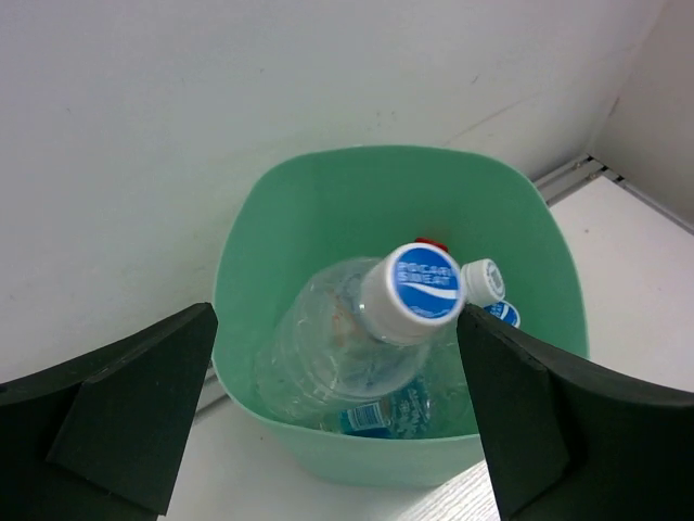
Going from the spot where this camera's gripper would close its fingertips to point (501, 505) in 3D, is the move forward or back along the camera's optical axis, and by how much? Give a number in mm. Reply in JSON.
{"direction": "back", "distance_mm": 40}

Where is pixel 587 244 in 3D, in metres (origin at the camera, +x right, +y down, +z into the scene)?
(0.330, -0.023, 0.590)

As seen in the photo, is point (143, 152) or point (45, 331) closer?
point (143, 152)

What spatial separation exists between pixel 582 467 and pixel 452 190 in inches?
11.42

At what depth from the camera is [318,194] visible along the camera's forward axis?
0.348 m

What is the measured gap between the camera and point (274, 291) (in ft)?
1.128

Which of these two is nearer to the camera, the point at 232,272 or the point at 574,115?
the point at 232,272

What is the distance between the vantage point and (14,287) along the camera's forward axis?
0.322 m

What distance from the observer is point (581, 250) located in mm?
585

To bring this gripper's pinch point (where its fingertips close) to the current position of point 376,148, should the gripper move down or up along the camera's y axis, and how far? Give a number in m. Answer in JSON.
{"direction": "up", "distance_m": 0.105}

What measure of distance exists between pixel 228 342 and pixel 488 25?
390 millimetres

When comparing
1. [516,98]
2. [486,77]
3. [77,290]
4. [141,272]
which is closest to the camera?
[77,290]

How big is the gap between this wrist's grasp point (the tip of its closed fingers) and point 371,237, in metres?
0.244

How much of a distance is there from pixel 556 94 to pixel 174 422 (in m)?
0.625

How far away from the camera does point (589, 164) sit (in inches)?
28.07

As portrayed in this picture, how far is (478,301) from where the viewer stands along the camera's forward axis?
0.271 metres

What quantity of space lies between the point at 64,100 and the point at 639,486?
324 mm

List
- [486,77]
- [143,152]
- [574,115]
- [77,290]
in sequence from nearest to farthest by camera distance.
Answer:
[143,152] → [77,290] → [486,77] → [574,115]

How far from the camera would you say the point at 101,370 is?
0.087 metres

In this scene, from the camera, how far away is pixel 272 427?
211mm

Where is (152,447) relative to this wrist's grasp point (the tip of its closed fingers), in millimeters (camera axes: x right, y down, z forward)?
(-43, 28, -44)

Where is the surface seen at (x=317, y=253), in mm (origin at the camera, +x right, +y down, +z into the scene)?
(-31, -7, 385)

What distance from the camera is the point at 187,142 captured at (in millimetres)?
323

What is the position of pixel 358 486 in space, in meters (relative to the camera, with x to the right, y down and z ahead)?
(0.007, 0.223, 0.417)

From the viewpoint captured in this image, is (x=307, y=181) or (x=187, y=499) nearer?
(x=307, y=181)

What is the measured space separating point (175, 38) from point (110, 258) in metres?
0.186

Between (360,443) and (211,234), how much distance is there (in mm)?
260
